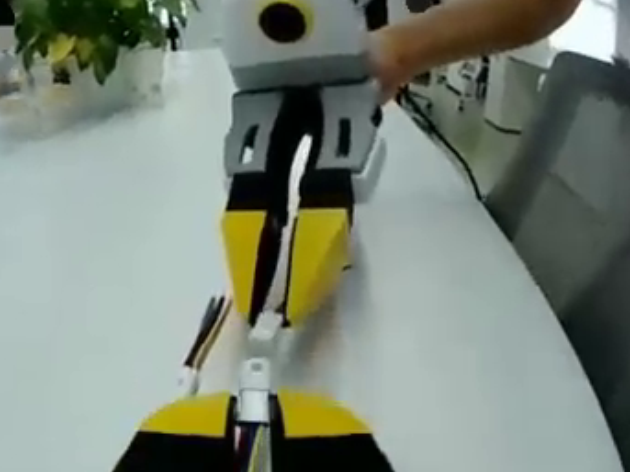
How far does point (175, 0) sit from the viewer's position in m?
0.61

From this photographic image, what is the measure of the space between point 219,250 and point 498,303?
0.20 m

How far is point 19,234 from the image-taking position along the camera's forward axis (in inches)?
10.94

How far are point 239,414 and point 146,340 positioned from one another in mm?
112

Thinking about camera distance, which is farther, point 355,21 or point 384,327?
point 384,327

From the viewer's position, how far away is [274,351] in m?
0.20

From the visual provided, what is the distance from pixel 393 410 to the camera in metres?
0.17

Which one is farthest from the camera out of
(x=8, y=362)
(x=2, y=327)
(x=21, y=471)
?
(x=2, y=327)

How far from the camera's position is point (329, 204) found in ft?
0.53

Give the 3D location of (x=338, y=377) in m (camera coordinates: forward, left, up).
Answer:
(0.189, -0.014, -0.072)

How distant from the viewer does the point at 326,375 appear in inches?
7.48

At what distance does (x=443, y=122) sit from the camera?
145.55 inches

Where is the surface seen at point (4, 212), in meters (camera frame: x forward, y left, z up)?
(0.309, 0.320, 0.021)

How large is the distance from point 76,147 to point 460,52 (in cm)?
50.3

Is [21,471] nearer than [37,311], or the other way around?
[21,471]

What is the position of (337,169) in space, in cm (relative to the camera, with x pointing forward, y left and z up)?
(17.0, -1.0, 2.9)

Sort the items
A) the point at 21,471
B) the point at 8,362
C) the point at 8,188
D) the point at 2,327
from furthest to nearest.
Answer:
the point at 8,188
the point at 2,327
the point at 8,362
the point at 21,471

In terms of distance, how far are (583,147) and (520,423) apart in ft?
0.77

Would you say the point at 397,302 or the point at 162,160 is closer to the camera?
the point at 397,302

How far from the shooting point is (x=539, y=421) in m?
0.16

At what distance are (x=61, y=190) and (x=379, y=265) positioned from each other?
0.34 meters

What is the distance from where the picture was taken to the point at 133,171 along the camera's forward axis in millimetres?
396

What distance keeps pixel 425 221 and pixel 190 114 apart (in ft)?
1.45
